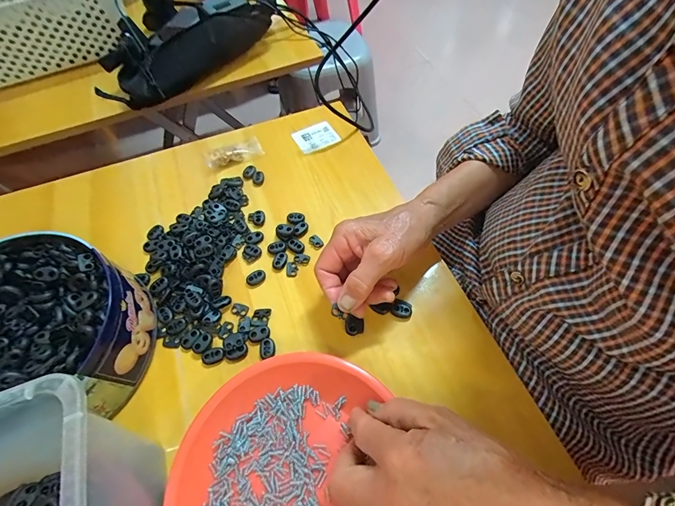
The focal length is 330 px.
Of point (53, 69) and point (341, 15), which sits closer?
point (53, 69)

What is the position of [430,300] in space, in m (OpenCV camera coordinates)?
(0.099, 0.050, 0.358)

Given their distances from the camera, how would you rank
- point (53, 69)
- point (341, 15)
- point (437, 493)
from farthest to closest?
1. point (341, 15)
2. point (53, 69)
3. point (437, 493)

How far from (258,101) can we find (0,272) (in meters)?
1.304

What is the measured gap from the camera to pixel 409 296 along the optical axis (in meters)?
0.356

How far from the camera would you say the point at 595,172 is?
0.180 meters

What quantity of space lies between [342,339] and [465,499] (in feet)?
0.545

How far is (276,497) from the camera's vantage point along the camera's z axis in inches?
10.58

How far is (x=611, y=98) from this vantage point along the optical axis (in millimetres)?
178

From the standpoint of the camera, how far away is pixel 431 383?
12.50 inches

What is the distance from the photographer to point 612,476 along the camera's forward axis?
0.989 feet

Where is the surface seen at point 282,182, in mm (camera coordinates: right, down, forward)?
(-74, -94, 449)

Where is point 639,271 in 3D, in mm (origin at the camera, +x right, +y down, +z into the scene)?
(173, 11, 192)

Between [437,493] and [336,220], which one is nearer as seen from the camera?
[437,493]

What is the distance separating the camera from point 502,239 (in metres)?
0.318

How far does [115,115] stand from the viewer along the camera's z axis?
54.2 centimetres

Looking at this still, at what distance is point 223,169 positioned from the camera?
46.0 centimetres

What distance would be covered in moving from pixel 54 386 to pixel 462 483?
9.45 inches

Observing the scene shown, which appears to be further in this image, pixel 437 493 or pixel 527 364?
pixel 527 364

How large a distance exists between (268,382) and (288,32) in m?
0.625

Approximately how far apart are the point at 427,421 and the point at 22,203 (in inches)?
22.90

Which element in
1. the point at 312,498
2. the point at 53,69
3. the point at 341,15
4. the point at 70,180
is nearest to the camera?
the point at 312,498

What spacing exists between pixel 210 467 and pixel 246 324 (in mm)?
124
